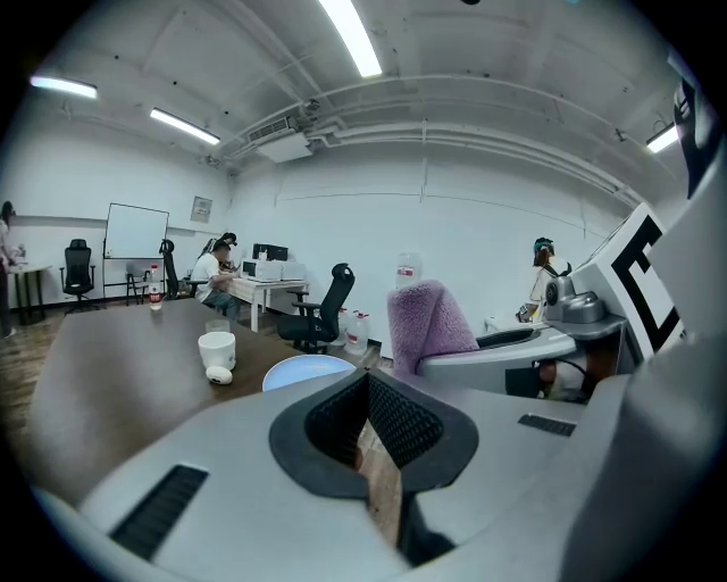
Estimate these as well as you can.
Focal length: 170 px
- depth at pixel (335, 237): 2.66m.
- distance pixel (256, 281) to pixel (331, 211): 1.62m.
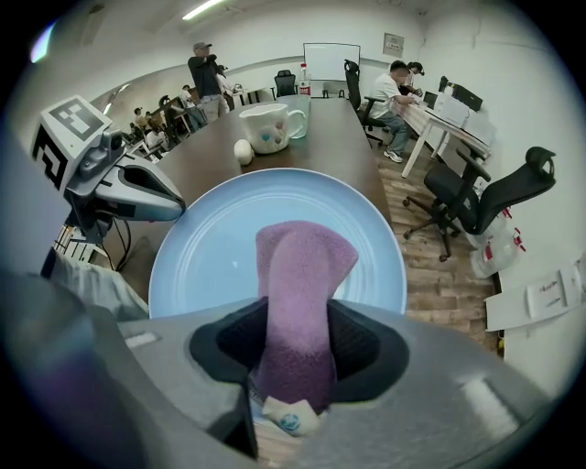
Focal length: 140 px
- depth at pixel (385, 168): 1.49m.
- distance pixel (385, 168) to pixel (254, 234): 1.97m.
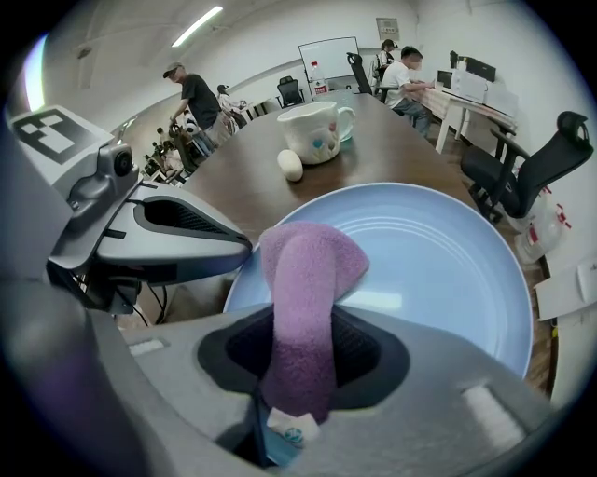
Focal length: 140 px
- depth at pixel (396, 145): 0.21m.
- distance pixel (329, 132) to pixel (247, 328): 0.25m.
